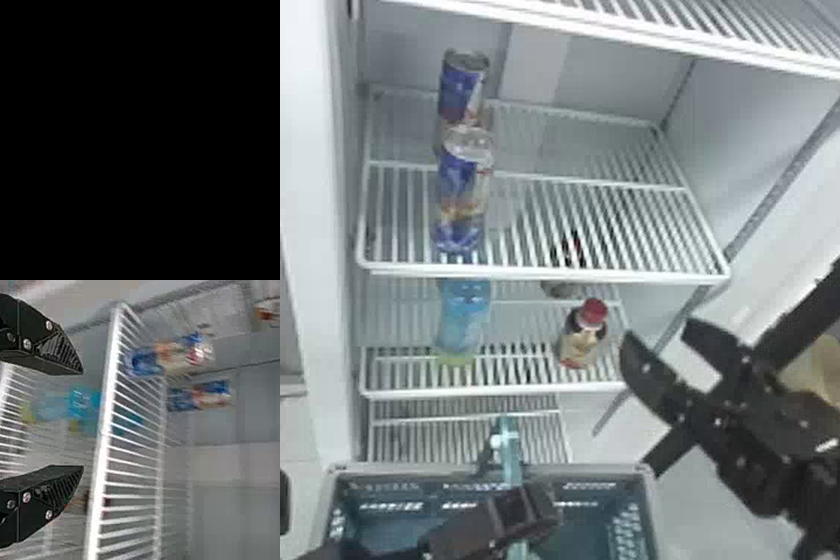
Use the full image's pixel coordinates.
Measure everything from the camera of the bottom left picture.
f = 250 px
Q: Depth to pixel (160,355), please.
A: approx. 14.4 inches
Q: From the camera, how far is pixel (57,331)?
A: approx. 6.1 inches
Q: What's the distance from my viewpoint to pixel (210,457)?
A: approx. 23.7 inches
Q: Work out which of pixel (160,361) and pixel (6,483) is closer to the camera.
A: pixel (6,483)
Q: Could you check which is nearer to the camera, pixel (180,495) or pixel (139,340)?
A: pixel (139,340)
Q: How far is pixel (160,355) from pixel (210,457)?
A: approx. 13.1 inches
